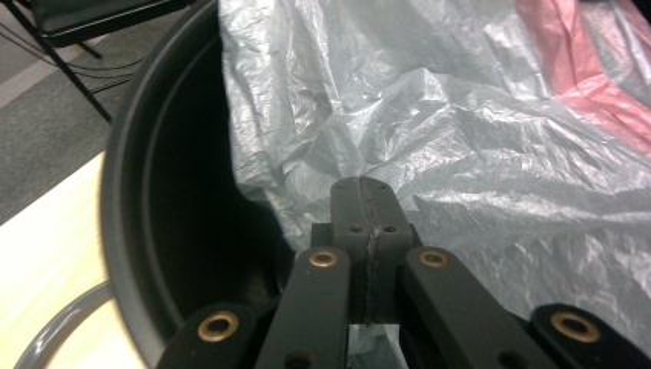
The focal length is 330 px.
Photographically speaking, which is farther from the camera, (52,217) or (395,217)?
(52,217)

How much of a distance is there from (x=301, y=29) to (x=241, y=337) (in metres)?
0.149

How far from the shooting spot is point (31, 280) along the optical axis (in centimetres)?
36.4

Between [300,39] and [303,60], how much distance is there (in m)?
0.011

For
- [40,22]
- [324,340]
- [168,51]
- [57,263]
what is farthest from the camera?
[40,22]

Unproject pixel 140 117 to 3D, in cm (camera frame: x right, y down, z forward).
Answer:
(-8.3, -3.0, 14.9)

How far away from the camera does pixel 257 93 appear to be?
161mm

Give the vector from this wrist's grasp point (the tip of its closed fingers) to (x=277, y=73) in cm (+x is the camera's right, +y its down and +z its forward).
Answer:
(-3.4, -6.1, 5.0)

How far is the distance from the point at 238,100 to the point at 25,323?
379 millimetres

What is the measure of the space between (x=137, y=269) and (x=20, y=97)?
160.2cm

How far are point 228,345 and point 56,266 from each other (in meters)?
0.433

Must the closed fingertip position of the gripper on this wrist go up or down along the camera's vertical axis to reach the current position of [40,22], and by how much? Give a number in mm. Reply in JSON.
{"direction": "up", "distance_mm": 427}

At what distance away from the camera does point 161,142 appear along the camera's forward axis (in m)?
0.158

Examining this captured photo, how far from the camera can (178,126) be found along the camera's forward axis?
0.168 metres

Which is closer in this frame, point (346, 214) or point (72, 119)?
point (346, 214)

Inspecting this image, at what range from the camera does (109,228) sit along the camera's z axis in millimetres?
127

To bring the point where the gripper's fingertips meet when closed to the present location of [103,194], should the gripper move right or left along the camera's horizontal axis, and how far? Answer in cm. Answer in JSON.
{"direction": "left", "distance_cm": 9.9}

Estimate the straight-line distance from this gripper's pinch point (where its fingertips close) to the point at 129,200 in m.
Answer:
0.093

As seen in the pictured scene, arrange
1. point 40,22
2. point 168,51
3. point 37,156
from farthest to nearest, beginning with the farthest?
point 37,156
point 40,22
point 168,51

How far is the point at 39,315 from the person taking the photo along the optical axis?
1.147ft

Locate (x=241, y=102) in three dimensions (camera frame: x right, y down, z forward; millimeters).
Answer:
(-40, -40, 161)

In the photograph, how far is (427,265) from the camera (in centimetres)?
7.0

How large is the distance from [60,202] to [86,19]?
2.351 feet

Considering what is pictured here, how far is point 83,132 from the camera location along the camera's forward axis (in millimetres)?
1187

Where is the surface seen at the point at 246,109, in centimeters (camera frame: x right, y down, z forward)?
(-3.8, -3.6, 16.1)

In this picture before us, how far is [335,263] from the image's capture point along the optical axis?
0.232ft

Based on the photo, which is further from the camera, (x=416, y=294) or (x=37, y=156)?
(x=37, y=156)
